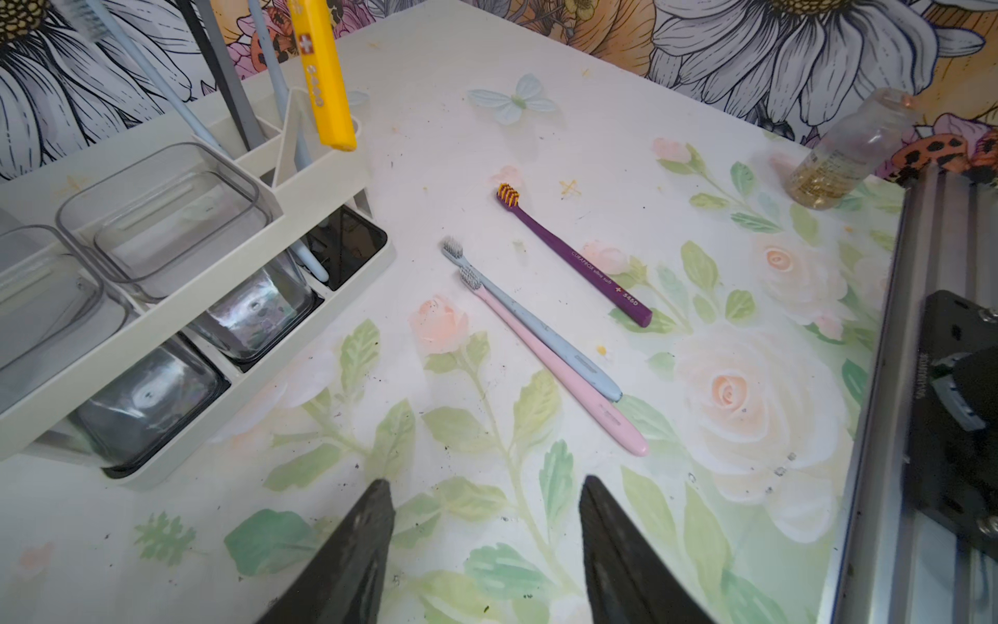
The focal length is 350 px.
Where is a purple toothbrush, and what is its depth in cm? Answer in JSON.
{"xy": [573, 253], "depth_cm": 31.4}
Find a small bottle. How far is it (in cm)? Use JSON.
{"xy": [841, 151], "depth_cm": 32.5}
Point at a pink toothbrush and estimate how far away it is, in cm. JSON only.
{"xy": [561, 367], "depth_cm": 26.0}
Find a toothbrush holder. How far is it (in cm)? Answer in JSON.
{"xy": [325, 189], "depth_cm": 21.0}
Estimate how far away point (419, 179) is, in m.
0.37
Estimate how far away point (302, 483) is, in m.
0.22
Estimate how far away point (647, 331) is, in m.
0.28
